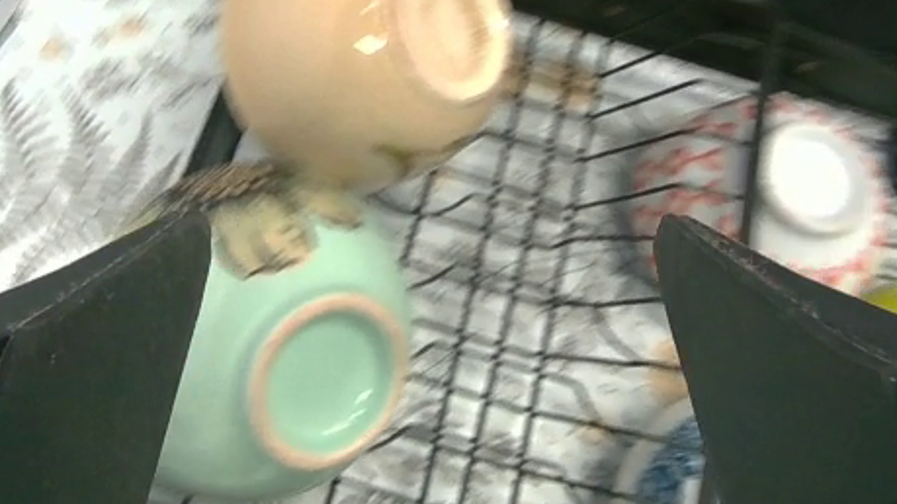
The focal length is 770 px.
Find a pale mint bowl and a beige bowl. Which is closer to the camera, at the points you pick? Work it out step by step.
Pale mint bowl: pixel (288, 366), depth: about 21.8 cm
Beige bowl: pixel (364, 45), depth: about 25.3 cm
Depths: 21.8 < 25.3
Closer to the camera: pale mint bowl
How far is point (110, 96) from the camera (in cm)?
38.4
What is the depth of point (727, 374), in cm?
11.4
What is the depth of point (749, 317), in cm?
10.6
